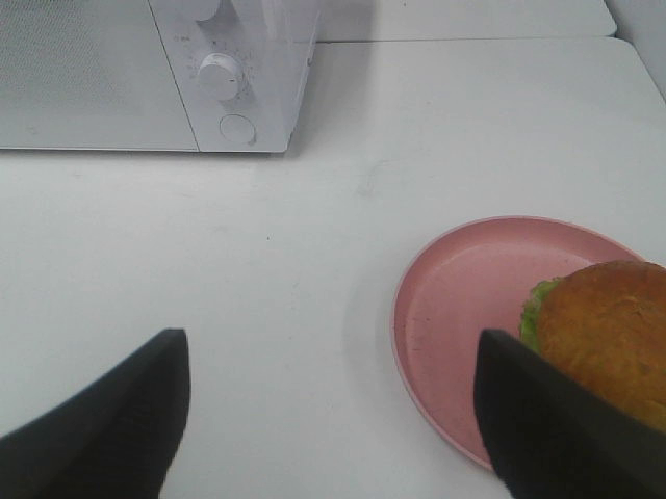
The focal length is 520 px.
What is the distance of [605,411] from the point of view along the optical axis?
85 mm

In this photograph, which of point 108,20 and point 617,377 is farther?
point 108,20

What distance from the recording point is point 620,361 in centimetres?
26.4

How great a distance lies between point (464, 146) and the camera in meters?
0.539

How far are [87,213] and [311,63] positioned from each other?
0.326m

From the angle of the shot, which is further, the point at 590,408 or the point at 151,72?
the point at 151,72

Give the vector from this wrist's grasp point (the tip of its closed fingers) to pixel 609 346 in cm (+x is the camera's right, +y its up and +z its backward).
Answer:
(14.2, -3.0, -15.1)

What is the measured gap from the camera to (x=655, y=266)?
29.7 centimetres

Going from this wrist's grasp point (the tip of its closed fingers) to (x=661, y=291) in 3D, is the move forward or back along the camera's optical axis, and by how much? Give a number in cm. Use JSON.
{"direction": "forward", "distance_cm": 15.9}

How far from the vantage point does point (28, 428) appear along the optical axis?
0.243 ft

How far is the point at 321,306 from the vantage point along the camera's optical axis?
0.422 metres

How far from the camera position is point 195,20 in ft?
1.413

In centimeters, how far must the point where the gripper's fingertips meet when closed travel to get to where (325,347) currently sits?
28.2

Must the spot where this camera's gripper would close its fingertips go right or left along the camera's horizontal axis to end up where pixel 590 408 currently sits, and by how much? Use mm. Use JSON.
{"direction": "right", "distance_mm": 42}

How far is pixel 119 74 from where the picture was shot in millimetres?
481

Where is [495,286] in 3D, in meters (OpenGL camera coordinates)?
(0.128, -0.045, -0.411)

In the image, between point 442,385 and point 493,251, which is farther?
point 493,251

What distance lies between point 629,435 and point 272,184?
464 mm

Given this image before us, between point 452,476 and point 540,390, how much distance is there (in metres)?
0.273

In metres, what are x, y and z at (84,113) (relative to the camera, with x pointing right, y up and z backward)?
(-0.246, 0.114, -0.519)

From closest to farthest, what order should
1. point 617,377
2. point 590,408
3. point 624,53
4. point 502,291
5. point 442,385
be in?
point 590,408 → point 617,377 → point 442,385 → point 502,291 → point 624,53

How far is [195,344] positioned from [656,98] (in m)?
0.540

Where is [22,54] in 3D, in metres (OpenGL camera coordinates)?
(-0.280, 0.157, -0.472)

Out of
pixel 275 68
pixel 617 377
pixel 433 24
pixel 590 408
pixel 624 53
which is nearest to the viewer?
pixel 590 408

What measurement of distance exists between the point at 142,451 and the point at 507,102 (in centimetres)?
57.1

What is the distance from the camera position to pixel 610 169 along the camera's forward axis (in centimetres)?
50.1

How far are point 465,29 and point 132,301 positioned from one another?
53.5 cm
